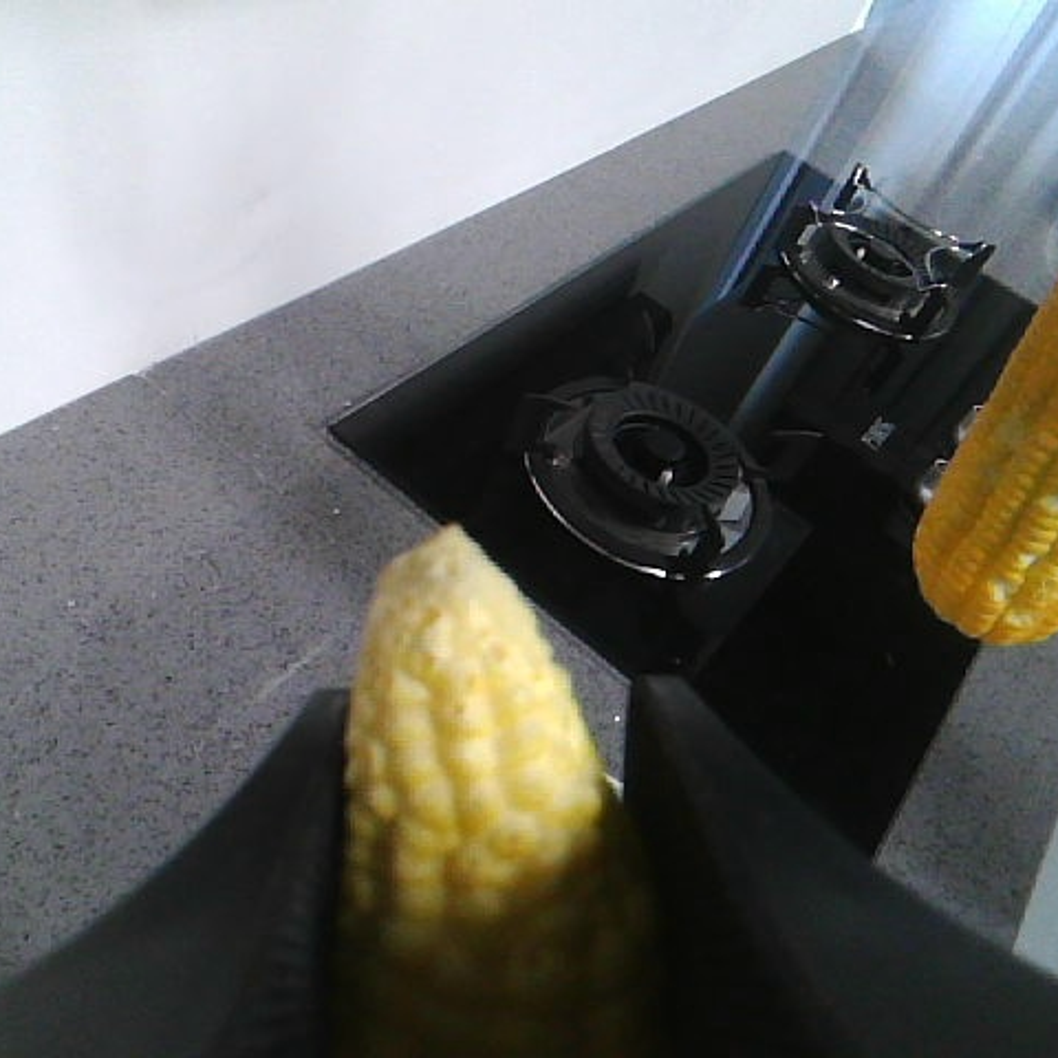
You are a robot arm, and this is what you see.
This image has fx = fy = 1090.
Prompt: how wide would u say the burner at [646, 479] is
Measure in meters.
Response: 0.164 m.

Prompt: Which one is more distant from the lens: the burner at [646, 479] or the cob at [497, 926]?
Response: The burner.

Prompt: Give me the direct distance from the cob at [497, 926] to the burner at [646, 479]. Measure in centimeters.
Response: 62.0 cm.

